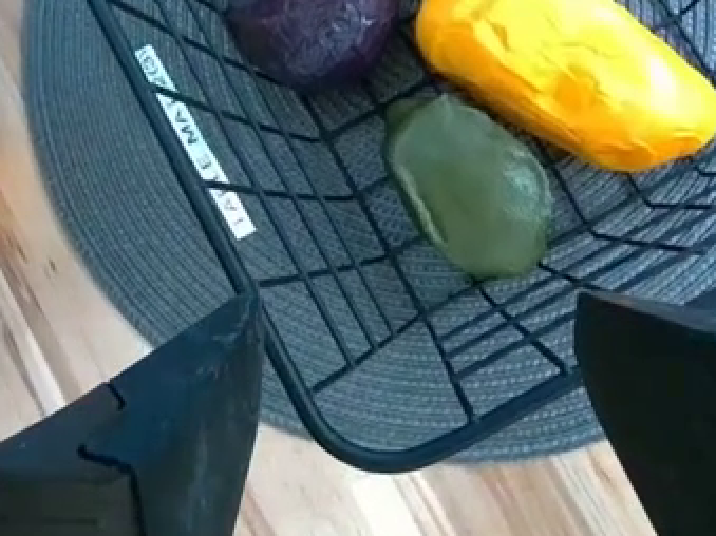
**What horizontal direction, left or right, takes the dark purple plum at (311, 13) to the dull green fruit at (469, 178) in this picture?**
right

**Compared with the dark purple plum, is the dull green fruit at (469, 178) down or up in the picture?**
down

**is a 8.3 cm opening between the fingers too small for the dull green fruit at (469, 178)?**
no

